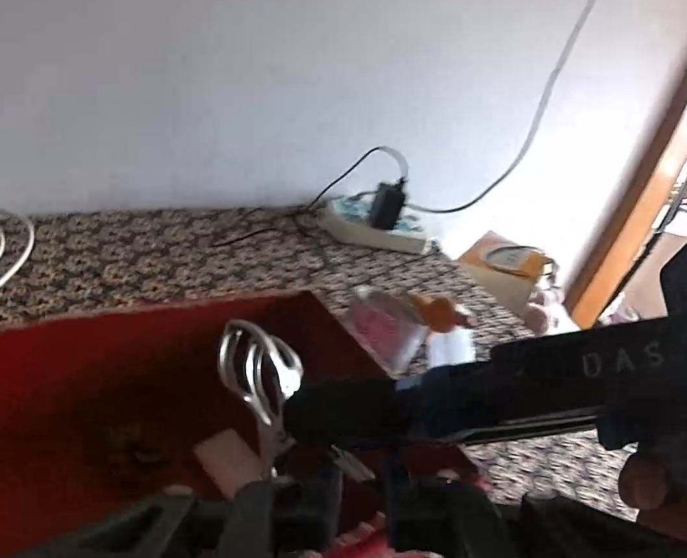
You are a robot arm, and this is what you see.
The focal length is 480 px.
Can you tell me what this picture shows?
A black gripper is at a red box with a silver metal utensil in it, on a patterned surface against a pale wall with cords and a few other items nearby.
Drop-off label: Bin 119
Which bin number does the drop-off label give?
The label gives bin 119.
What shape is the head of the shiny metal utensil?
Rounded, with open loops
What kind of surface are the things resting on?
They are on a surface with a busy dark and light pattern.
how far past the spot at (2, 316) is the spot at (283, 7), depth-wise
No need to be exact.
212 mm more distance.
I'm trying to figure out if the spot at (313, 199) or the spot at (210, 356) is closer to the camera. Which?
The spot at (210, 356), by the look of it.
So which is further, the spot at (266, 265) or the power strip at (355, 227)?
My answer is the power strip at (355, 227).
